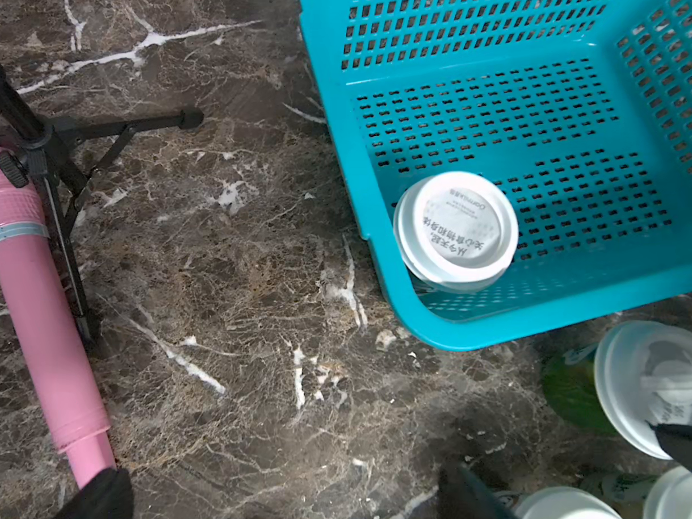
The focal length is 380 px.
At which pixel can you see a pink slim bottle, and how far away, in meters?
(32, 304), 0.213 meters

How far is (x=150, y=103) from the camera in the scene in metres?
0.31

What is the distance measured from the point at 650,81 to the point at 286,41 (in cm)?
32.7

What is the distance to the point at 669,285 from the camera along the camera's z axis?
8.97 inches

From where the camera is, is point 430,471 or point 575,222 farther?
point 575,222

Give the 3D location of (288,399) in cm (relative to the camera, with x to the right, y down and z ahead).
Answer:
(-4.2, 9.3, 26.5)

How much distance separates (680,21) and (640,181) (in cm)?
12.2

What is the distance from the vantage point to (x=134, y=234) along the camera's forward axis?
0.27 m

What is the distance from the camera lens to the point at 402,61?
1.158 ft

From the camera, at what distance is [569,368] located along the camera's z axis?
0.934 ft

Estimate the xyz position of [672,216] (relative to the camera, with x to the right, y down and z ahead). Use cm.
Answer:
(27.5, -3.4, 38.0)

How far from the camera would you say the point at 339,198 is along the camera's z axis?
32.0 cm

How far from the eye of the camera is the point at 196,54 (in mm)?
331

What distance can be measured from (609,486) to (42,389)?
36.5 centimetres

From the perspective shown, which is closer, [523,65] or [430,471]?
[430,471]

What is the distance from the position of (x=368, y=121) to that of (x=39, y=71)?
28.8 cm

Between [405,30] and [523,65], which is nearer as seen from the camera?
[405,30]

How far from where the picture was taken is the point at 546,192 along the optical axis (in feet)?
1.18

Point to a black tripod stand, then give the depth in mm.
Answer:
(55, 145), 208 mm
